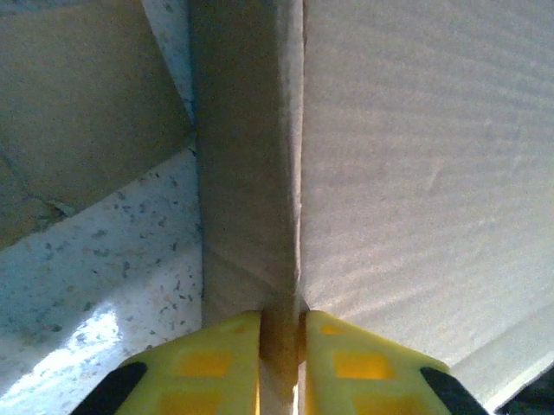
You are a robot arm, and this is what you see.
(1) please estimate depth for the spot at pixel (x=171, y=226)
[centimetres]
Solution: About 11.0 cm from the camera.
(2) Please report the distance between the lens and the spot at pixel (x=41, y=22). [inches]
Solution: It's 3.0 in away.
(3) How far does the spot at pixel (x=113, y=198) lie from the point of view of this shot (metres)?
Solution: The spot at pixel (x=113, y=198) sits about 0.095 m away.
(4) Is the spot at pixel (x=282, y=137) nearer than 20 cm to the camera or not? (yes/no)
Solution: yes
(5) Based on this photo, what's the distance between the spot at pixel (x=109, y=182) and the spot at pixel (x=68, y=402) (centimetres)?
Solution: Approximately 6.3 cm.
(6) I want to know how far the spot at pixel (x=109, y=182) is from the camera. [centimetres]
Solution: The spot at pixel (x=109, y=182) sits about 9.3 cm away.
